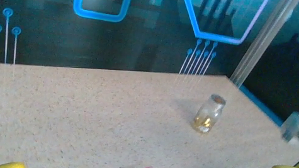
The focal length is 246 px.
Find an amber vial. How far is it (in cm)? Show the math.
Pixel: (208, 114)
Opposite edges: (197, 130), (221, 96)
Span in pixels = √((221 − 197)² + (130 − 96)²) = 42 px
Physical span ≈ 10.1 cm
Depth = focal length × physical span / span in pixels = 246 × 10.1 / 42 = 59.2 cm
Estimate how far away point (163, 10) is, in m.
0.66
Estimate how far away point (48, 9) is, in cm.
53.4
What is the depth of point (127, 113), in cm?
57.3
